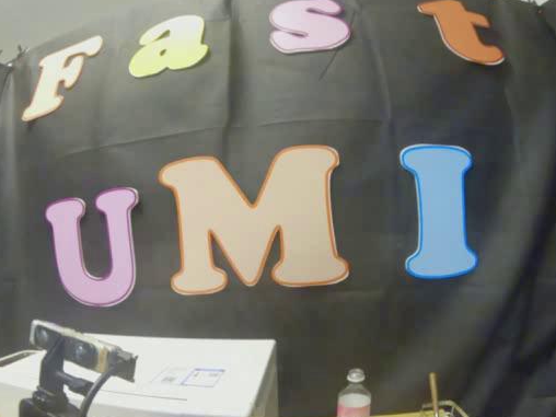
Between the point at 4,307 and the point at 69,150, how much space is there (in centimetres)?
55.7

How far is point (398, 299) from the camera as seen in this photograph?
65.7 centimetres

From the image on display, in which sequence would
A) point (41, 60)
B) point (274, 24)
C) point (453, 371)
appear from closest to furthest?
point (453, 371), point (274, 24), point (41, 60)

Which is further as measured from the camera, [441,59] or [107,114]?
[107,114]

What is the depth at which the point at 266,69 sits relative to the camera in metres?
0.756

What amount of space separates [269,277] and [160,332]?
0.955 ft

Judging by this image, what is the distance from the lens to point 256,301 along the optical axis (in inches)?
27.11

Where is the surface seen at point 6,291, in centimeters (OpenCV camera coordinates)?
(-80.0, 22.4, 77.8)

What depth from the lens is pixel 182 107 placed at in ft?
2.528

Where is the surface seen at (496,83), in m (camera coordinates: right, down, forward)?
(0.513, -0.376, 0.674)

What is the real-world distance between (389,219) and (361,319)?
23.4 centimetres

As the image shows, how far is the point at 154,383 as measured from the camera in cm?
38.5

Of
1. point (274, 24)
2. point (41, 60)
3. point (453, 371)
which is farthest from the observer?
point (41, 60)

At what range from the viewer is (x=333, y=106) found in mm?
719

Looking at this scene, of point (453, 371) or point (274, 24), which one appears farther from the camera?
point (274, 24)

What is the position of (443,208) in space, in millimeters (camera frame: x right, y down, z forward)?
(337, -15, 665)

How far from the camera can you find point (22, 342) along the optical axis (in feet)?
2.446

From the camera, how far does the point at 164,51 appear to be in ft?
2.648

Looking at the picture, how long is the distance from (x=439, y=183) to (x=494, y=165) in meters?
0.149

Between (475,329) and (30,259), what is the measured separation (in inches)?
44.15

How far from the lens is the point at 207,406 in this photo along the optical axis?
0.319 m

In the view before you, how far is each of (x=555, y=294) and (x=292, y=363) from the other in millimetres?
648
